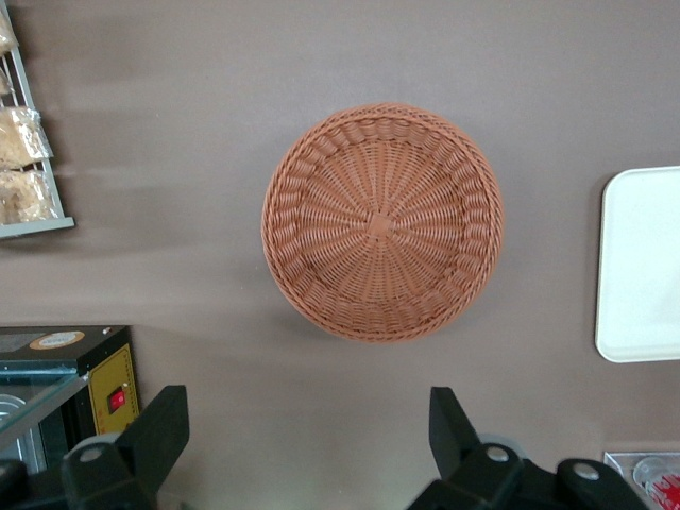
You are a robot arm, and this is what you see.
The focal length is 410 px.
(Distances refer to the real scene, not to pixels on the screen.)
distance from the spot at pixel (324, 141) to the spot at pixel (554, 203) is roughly 12.3 inches
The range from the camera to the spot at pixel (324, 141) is 19.6 inches.
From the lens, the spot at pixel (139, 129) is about 21.2 inches away.
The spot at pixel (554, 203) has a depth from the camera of 21.4 inches.
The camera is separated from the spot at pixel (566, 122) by 20.6 inches.
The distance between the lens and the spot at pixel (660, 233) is 21.4 inches.
